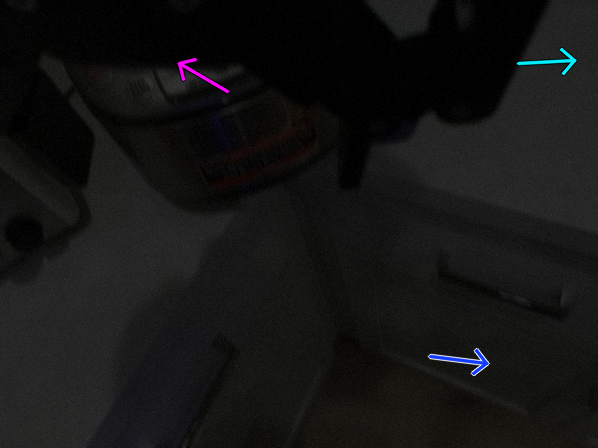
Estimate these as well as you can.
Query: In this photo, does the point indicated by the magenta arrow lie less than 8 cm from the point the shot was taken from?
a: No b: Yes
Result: a: No
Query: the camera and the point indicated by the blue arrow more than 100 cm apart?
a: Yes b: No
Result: b: No
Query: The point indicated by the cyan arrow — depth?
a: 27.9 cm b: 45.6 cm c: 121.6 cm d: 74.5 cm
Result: b: 45.6 cm
